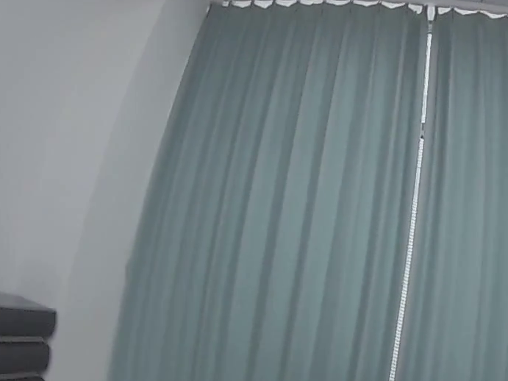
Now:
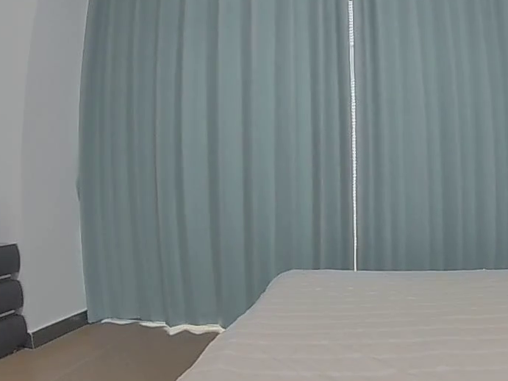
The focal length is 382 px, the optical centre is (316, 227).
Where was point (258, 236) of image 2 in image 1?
[293, 358]
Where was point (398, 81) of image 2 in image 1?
[458, 226]
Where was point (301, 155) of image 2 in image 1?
[350, 286]
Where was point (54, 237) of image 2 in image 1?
[95, 311]
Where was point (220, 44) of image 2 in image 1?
[291, 163]
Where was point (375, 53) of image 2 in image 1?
[439, 195]
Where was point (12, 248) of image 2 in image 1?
[51, 315]
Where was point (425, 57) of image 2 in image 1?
[487, 205]
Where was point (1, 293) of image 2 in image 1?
[29, 354]
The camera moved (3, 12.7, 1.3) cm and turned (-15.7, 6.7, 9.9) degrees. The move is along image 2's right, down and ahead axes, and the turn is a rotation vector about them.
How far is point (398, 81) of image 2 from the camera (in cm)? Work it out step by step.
In image 1: (458, 226)
Lens distortion: too large to triangulate
Estimated depth ≈ 193.8 cm
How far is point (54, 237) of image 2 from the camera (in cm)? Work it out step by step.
In image 1: (95, 311)
Lens distortion: too large to triangulate
Estimated depth ≈ 188.4 cm
